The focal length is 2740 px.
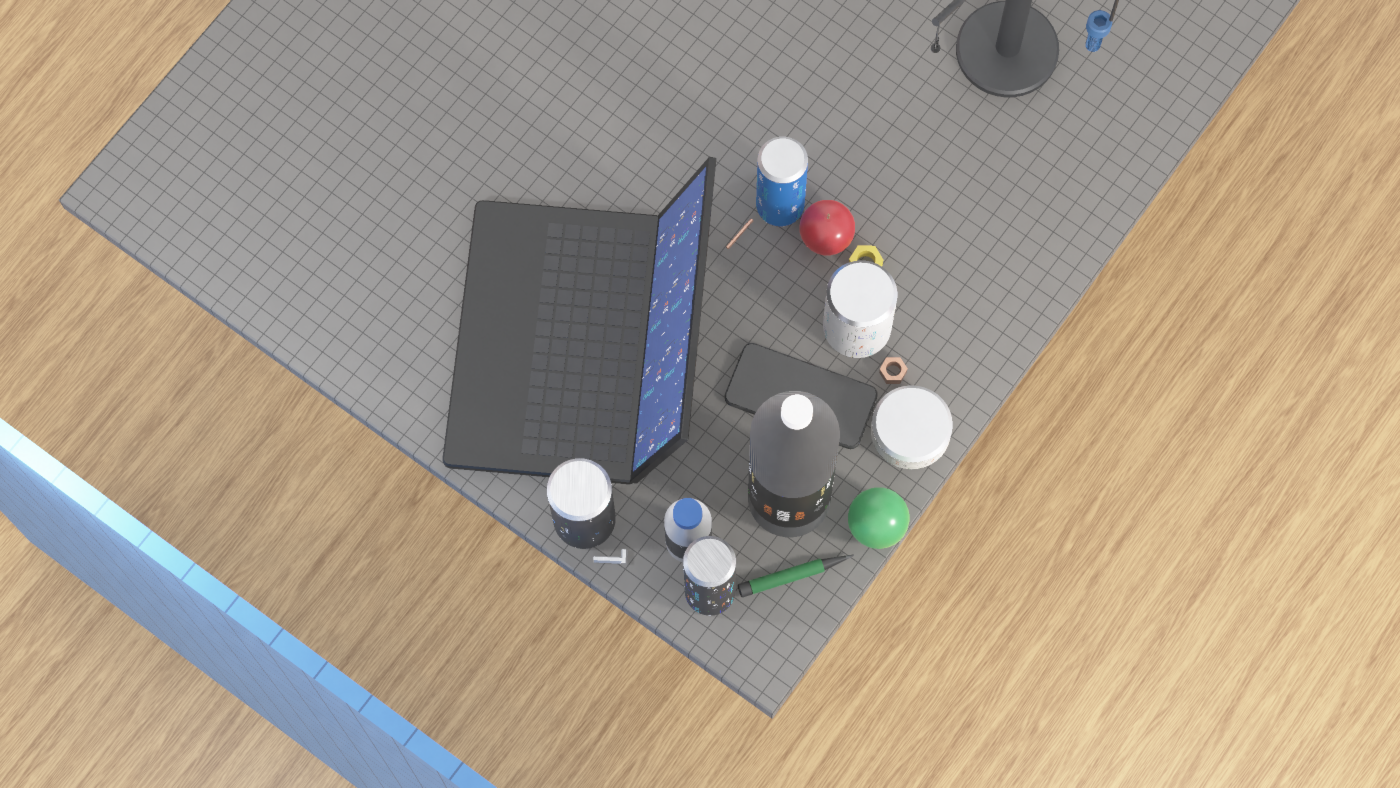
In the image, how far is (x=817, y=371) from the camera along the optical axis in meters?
2.942

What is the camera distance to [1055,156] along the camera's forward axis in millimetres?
3025

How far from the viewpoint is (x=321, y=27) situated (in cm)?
307.9

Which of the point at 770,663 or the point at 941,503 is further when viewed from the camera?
the point at 941,503

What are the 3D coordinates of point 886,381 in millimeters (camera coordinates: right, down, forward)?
(200, -13, 2939)

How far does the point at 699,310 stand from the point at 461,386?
311 millimetres

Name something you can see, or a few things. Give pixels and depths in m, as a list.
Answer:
- marker [789,575]: 2.867 m
- ball [878,518]: 2.835 m

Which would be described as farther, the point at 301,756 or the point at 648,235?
the point at 301,756

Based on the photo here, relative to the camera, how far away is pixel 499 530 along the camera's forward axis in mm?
3577

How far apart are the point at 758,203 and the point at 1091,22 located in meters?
0.435

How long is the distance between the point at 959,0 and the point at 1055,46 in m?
0.386

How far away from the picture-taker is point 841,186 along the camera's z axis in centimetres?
301.6

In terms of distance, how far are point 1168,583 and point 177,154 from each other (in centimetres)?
138.9

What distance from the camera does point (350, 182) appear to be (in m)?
3.021

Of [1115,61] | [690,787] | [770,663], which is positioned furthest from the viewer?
[690,787]

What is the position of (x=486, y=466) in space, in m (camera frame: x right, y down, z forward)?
(-0.226, 0.077, 2.909)

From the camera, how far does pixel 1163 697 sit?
3.504 metres

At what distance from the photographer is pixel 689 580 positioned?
9.051 feet
